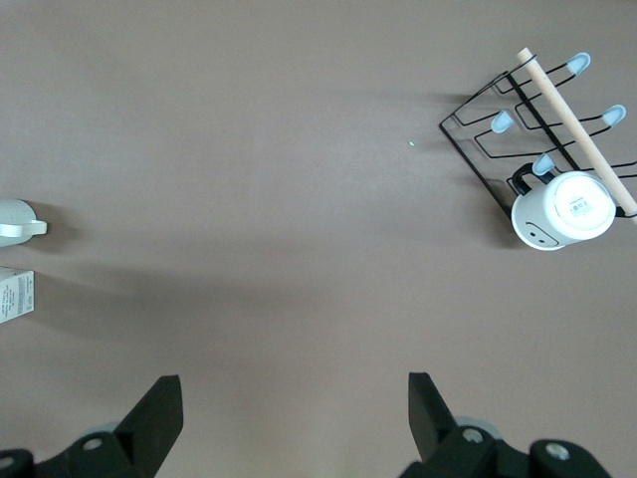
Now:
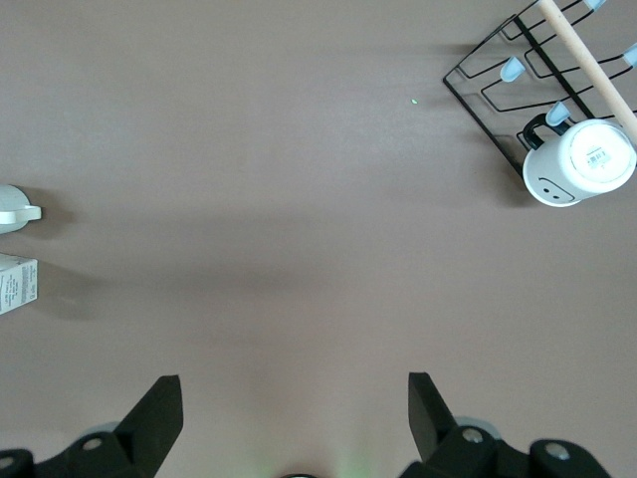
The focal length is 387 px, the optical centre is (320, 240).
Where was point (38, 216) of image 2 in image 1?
[43, 231]
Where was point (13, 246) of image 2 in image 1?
[15, 258]
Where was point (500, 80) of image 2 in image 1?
[491, 130]
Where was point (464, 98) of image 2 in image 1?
[458, 143]
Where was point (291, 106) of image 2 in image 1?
[295, 141]
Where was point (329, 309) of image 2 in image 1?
[321, 337]
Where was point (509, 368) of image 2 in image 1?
[495, 406]
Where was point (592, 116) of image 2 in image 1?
[577, 167]
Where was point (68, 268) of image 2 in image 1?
[67, 283]
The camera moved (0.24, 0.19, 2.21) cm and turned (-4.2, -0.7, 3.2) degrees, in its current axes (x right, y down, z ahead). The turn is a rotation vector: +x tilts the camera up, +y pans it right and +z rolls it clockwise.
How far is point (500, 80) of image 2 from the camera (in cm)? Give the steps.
In image 1: (491, 130)
Lens distortion: small
Corrected for the turn = (491, 130) rotated by (4.2, 0.7, -3.2) degrees = (494, 88)
Parallax in y = 88 - 80 = 8 px, too small to triangulate
Depth by eye ~ 55.0 cm
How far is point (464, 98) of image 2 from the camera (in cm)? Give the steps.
In image 1: (458, 143)
Lens distortion: small
Corrected for the turn = (458, 143) rotated by (4.2, 0.7, -3.2) degrees = (460, 104)
Parallax in y = 104 - 98 = 6 px, too small to triangulate
Depth by eye ~ 57.4 cm
